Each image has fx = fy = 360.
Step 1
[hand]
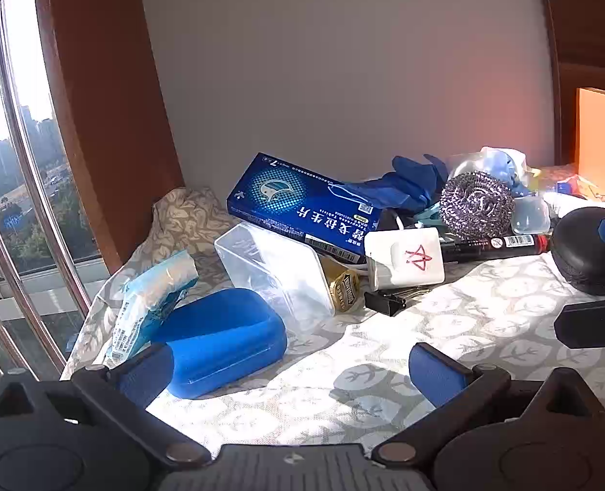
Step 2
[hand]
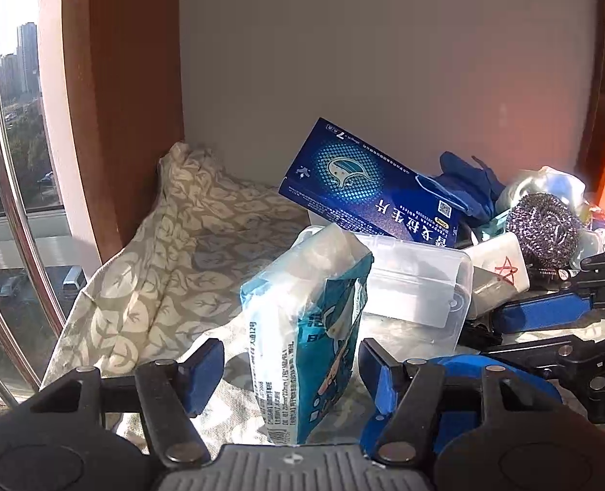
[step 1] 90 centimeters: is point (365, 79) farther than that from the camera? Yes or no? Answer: no
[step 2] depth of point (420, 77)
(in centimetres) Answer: 42.1 centimeters
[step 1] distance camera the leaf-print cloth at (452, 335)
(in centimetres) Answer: 22.3 centimeters
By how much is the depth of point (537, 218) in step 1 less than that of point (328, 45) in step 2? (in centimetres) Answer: 8.2 centimeters
